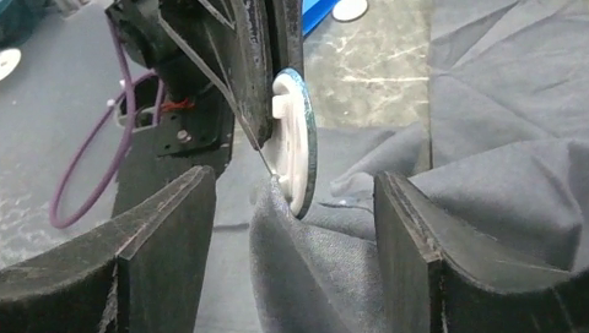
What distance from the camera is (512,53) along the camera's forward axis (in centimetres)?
48.4

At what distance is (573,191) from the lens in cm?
29.2

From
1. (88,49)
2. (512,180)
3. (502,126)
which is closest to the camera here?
(512,180)

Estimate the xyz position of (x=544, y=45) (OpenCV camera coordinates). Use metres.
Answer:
(0.233, -0.112, 0.477)

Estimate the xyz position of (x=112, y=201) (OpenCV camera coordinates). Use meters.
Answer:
(-0.181, 0.033, 0.542)

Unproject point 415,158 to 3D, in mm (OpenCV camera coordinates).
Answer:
(103, -7, 451)

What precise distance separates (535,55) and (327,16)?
24.3cm

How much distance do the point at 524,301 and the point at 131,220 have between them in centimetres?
7.9

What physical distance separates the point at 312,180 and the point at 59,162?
538mm

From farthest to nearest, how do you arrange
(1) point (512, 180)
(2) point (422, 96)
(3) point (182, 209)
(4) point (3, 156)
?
(4) point (3, 156) > (2) point (422, 96) > (1) point (512, 180) > (3) point (182, 209)

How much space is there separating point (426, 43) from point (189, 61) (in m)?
0.244

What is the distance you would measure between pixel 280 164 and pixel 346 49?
43.5 cm

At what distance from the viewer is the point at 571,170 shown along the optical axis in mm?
285

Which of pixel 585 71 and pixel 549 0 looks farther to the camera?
pixel 549 0

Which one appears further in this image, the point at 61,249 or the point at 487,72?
the point at 487,72

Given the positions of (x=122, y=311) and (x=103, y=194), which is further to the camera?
(x=103, y=194)

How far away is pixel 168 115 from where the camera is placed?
58.0 cm

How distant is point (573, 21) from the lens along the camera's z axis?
0.484 meters

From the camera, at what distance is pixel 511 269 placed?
3.01 inches

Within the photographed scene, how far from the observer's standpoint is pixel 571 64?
1.495 ft

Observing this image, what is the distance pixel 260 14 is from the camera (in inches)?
6.22

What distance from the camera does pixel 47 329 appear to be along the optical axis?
5.9 centimetres

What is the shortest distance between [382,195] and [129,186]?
459 millimetres
